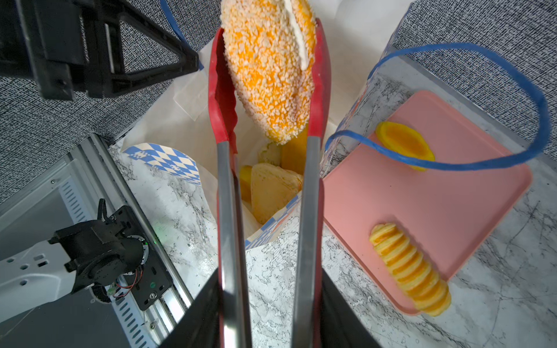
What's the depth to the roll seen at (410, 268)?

Its depth is about 0.326 metres.

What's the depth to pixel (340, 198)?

Its depth is about 0.408 metres.

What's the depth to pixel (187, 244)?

Its depth is about 0.411 metres.

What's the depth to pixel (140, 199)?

Its depth is about 0.448 metres.

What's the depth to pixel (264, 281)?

Its depth is about 0.379 metres.

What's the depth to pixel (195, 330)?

Its depth is about 0.061 metres.

